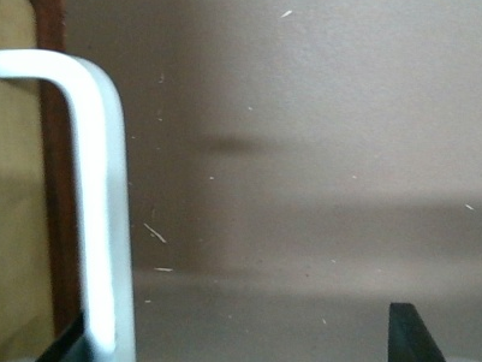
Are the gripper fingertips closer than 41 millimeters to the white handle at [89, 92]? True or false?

false

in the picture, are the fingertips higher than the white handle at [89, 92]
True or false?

false

